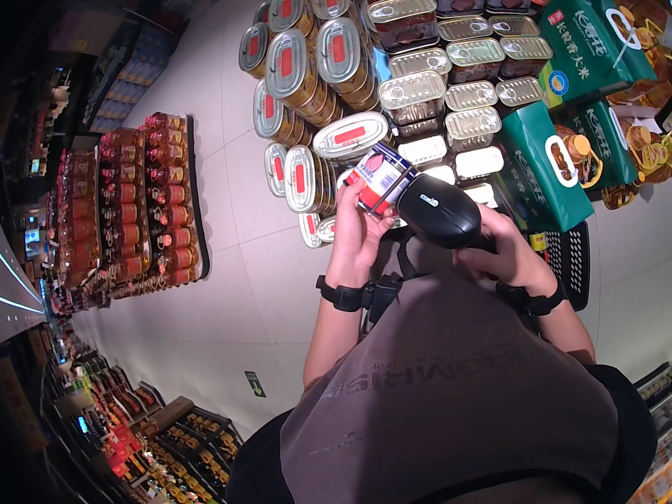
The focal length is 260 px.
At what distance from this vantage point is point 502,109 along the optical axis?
12.99 inches

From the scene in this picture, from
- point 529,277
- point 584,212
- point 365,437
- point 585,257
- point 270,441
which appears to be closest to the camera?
point 365,437

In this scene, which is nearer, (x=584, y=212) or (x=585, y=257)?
(x=584, y=212)

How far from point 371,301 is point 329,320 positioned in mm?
67

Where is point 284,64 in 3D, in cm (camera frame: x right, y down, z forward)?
(-9.1, -28.9, 31.9)

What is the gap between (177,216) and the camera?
170.4 cm

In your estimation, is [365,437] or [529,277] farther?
[529,277]

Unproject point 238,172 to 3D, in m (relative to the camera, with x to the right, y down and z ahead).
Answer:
(-0.747, -0.586, 1.789)

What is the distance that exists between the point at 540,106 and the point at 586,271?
0.811 metres

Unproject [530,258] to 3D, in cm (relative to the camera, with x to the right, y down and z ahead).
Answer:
(22.2, 0.8, 23.6)

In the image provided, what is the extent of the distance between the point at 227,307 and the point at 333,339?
1.882 metres

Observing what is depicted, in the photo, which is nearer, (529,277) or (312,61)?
(529,277)

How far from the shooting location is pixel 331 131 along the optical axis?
45.2cm

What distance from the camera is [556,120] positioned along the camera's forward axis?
0.424 m

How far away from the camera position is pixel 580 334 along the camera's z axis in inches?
8.95

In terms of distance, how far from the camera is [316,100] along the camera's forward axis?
36.5 centimetres

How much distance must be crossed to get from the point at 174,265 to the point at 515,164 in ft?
6.788

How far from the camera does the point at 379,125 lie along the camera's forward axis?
0.421 m

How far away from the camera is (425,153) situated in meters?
0.469

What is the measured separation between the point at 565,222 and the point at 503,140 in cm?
20.4

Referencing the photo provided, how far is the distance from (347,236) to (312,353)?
0.601ft

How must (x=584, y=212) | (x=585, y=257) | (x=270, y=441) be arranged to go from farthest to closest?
(x=585, y=257) > (x=584, y=212) > (x=270, y=441)

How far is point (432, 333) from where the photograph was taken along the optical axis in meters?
0.263
